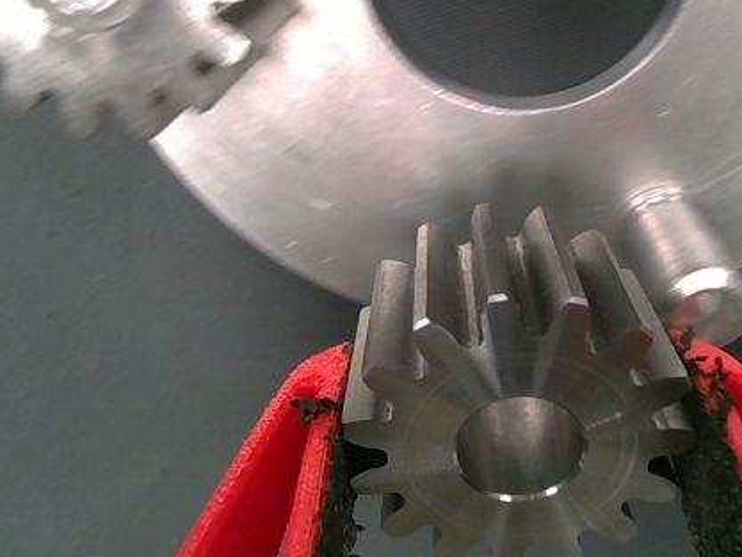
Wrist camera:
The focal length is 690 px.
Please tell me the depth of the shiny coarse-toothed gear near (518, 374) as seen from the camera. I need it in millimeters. 76
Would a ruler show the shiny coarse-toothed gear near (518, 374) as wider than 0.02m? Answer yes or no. yes
